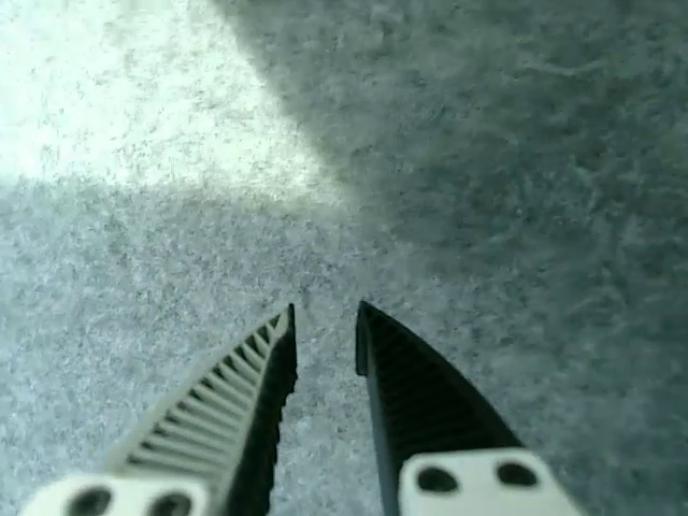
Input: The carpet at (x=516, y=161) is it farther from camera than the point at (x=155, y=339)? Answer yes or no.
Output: no
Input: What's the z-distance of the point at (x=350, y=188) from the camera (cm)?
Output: 18
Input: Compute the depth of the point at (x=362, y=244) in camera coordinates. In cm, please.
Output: 19
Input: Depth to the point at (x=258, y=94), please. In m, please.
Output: 0.19
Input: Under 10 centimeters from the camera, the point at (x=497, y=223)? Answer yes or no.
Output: no
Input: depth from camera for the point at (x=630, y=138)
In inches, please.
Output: 7
